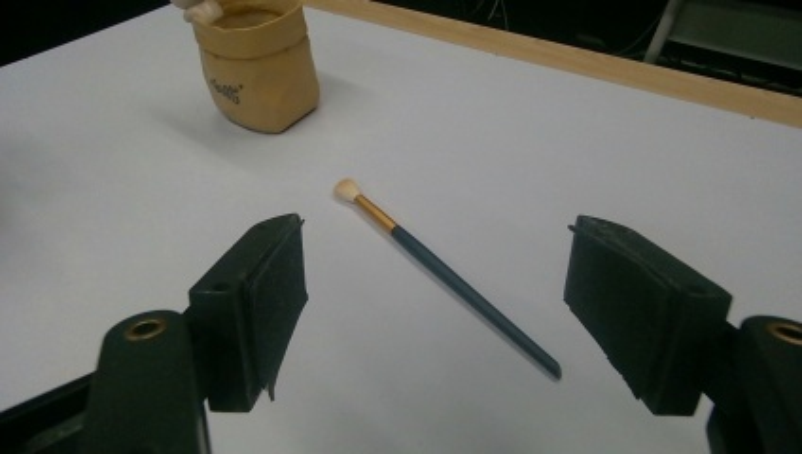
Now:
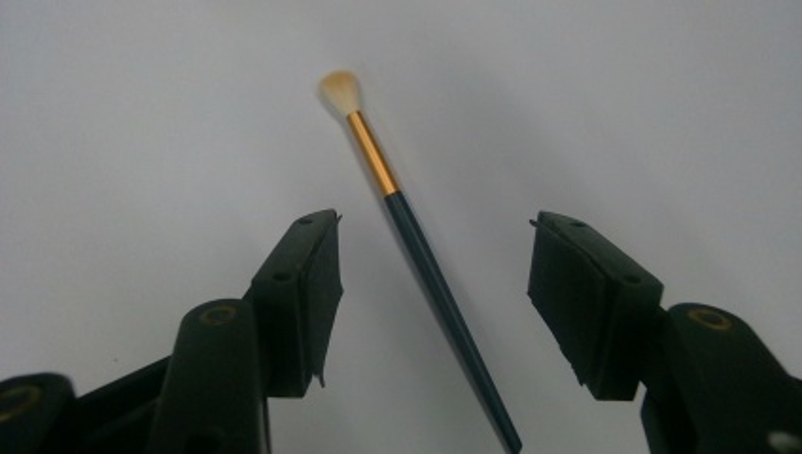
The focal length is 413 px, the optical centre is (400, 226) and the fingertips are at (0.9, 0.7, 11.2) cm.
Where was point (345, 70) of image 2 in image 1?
[347, 180]
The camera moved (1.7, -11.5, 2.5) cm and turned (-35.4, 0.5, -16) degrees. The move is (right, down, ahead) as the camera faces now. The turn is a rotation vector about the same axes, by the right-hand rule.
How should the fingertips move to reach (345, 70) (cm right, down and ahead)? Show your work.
Same point in image 1: (347, 180)
Lens distortion: small
Corrected for the turn = (347, 180) rotated by (35.4, -0.5, 16) degrees = (389, -160)
Parallax in y = -160 − 70 = -230 px
Pixels from centre = -160 − 226 = -386 px
Depth = (focal length × move down − pixels from centre × move ahead) / parallax = (413 × (-11.5) − (-386) × 2.5) / (-230) = (-4749.5 − (-965)) / (-230) = -3784.5 / (-230) = 16.5 cm
Right of the camera = (x − centre x) × depth / focal length = (345 − 400) × 16.5 / 413 = -2.2 cm
Down from the camera = (y − centre y) × depth / focal length = (70 − 226) × 16.5 / 413 = -6.2 cm
Offset = (right, down, depth) − fingertips = (-2.2, -6.2, 16.5) − (0.9, 0.7, 11.2) = (-3.1, -6.9, 5.3) cm
If I closed now, would that point be between the fingertips? no
